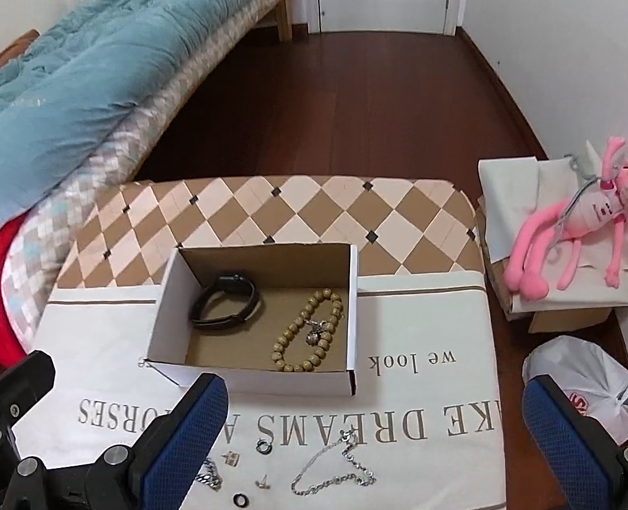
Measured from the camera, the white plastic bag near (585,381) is 52.6 centimeters away.
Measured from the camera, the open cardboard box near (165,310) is 31.8 centimeters away.
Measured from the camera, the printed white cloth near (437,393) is 30.1 centimeters away.
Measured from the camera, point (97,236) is 48.2 centimeters away.
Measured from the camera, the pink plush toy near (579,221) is 63.9 centimeters away.
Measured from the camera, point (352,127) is 132.2 centimeters away.
